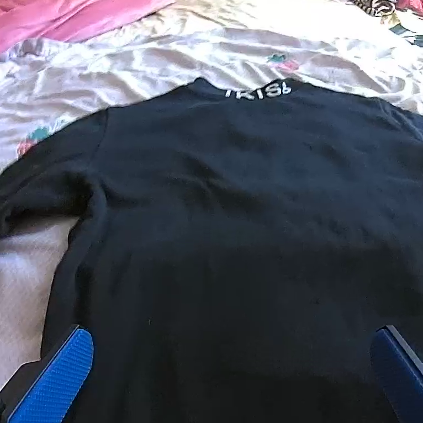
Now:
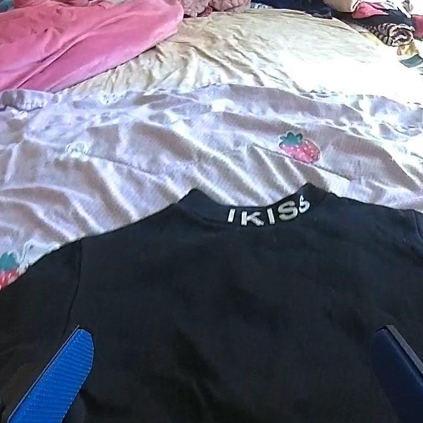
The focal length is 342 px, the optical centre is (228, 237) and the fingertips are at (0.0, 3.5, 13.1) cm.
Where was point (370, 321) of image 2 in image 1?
[345, 153]
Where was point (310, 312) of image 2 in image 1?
[295, 145]
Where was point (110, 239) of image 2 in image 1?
[131, 107]
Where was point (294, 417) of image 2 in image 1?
[288, 201]
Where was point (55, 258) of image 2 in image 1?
[84, 121]
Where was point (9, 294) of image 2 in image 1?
[44, 143]
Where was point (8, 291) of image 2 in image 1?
[40, 145]
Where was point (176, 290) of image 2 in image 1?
[185, 132]
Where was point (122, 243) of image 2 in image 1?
[141, 108]
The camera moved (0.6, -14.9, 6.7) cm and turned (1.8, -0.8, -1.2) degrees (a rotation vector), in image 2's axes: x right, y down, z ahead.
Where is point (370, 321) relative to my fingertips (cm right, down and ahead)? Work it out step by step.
Match in image 1: (345, 153)
Lens distortion: too large to triangulate
Depth by eye: about 27.3 cm
Right of the camera: about 12.4 cm
Down from the camera: about 7.3 cm
Offset = (right, down, depth) - fingertips = (12.4, 7.3, 27.3) - (0.0, 3.5, 13.1) = (12.4, 3.8, 14.2) cm
Would the fingertips close on that exact spot? no
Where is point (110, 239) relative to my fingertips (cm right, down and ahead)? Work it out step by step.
Match in image 1: (131, 107)
Lens distortion: too large to triangulate
Depth by eye: about 32.0 cm
Right of the camera: about -11.5 cm
Down from the camera: about 0.2 cm
Offset = (right, down, depth) - fingertips = (-11.5, 0.2, 32.0) - (0.0, 3.5, 13.1) = (-11.5, -3.3, 18.9) cm
Would the fingertips close on that exact spot? no
